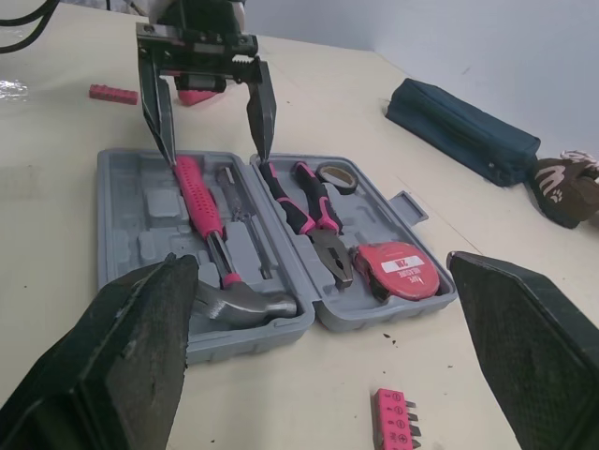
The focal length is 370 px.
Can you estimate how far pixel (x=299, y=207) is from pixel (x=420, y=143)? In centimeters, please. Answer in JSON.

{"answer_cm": 33.7}

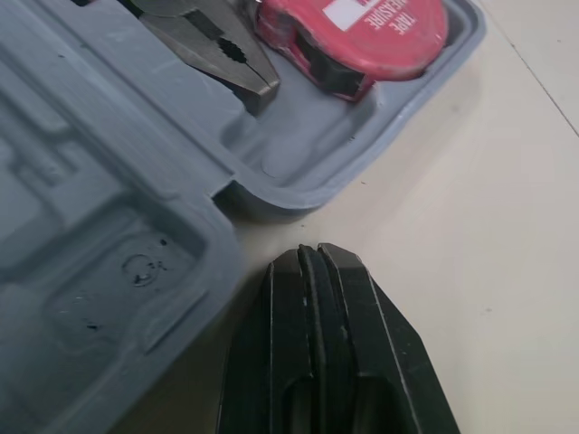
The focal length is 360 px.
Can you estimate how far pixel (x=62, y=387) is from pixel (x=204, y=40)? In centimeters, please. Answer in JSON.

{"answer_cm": 8.4}

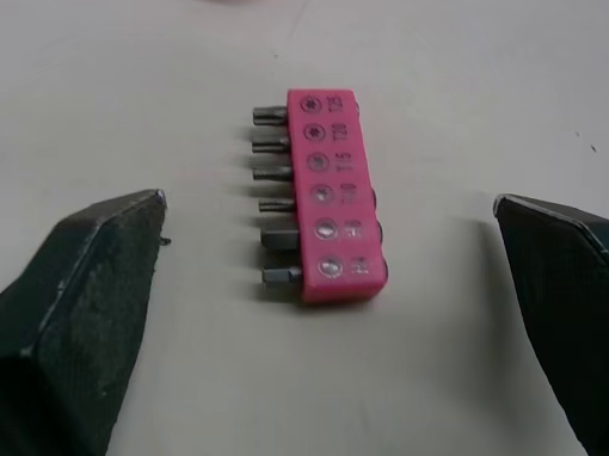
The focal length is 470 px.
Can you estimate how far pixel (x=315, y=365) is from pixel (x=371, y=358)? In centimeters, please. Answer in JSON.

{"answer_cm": 1.1}

